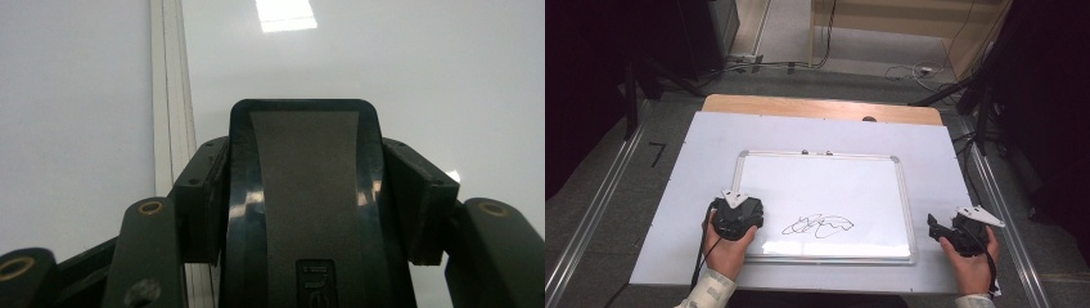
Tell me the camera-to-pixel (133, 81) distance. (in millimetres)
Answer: 139 millimeters
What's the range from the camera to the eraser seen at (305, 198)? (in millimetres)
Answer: 81 millimeters
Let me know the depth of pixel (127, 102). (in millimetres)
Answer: 133 millimeters
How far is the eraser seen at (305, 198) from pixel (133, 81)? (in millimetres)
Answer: 110 millimeters
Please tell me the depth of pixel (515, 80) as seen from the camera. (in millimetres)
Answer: 142 millimeters
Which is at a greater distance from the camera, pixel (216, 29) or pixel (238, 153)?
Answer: Pixel (216, 29)
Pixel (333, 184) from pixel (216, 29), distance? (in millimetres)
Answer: 113 millimeters
